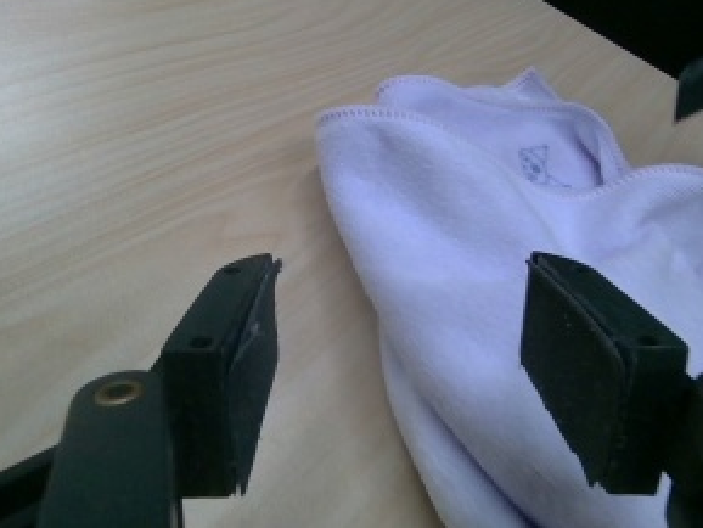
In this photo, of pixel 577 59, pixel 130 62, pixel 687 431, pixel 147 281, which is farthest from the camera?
pixel 577 59

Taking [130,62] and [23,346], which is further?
[130,62]

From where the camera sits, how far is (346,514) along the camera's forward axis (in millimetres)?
156

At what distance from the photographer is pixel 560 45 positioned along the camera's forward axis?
0.454m

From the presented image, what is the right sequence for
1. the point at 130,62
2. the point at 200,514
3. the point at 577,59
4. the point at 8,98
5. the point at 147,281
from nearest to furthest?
the point at 200,514 < the point at 147,281 < the point at 8,98 < the point at 130,62 < the point at 577,59

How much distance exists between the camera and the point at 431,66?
1.160 feet

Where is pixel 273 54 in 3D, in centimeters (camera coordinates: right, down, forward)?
(-4.5, -12.2, 30.4)

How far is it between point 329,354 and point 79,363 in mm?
81

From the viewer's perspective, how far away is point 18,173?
198mm

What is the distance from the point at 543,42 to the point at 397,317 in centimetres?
37.1

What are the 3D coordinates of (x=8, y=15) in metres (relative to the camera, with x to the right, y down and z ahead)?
(-0.170, -0.123, 0.256)

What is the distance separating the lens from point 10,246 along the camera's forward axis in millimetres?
178

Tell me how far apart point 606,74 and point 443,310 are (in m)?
0.373

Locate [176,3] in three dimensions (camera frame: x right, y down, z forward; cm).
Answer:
(-10.4, -15.5, 30.9)

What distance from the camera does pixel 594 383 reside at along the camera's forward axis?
77 mm

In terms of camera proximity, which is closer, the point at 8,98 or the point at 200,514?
the point at 200,514

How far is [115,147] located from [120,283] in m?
0.071

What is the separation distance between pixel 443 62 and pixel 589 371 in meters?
0.326

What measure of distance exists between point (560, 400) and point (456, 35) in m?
0.372

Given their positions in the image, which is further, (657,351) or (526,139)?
(526,139)

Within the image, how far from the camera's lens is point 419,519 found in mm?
161

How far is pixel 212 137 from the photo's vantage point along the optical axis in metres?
0.243

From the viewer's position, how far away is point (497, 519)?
0.143m
